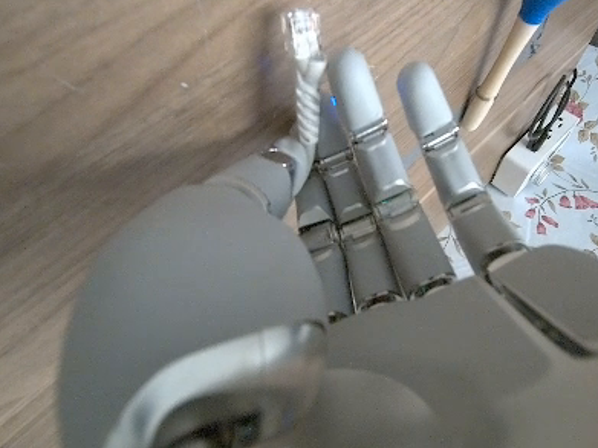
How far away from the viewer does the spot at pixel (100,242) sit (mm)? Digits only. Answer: 143
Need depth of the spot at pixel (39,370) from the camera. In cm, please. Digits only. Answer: 16.4
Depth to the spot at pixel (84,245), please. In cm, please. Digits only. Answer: 14.0
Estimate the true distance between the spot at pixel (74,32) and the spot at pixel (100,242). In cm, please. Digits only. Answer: 7.2
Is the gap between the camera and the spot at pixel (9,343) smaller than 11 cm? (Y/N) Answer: N.
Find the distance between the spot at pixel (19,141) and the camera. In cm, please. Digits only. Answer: 10.6
